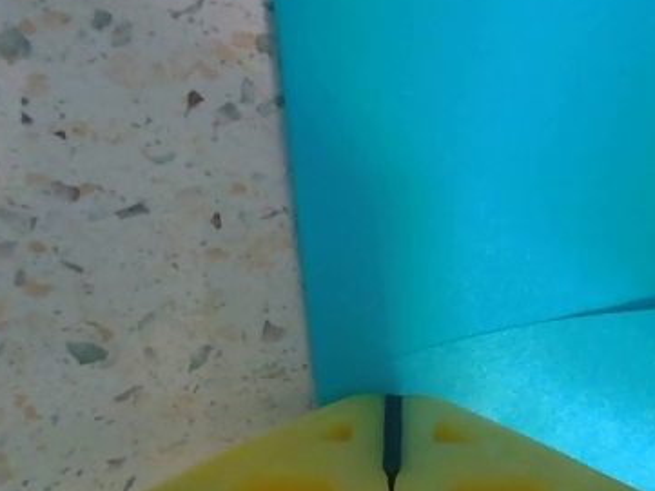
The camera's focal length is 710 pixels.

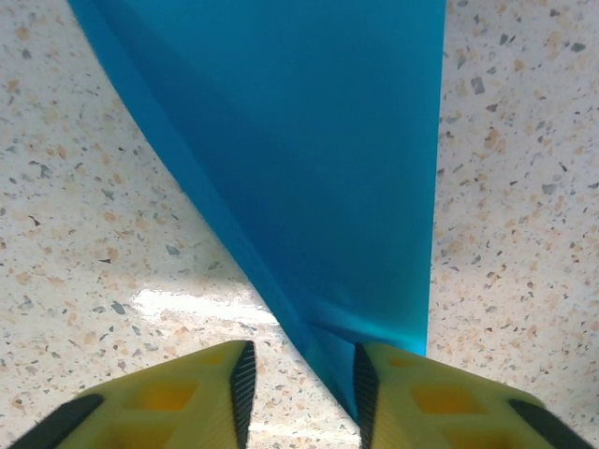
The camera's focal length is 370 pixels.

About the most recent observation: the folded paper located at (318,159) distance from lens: 103 millimeters.
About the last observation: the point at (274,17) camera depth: 90 millimeters.
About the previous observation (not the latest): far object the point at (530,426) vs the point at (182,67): The point at (530,426).
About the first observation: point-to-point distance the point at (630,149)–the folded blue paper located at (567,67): 15 millimeters.
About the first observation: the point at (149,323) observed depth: 86 millimeters.
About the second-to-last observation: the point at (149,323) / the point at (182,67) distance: 30 millimeters.
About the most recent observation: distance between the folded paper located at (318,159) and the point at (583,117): 78 millimeters.
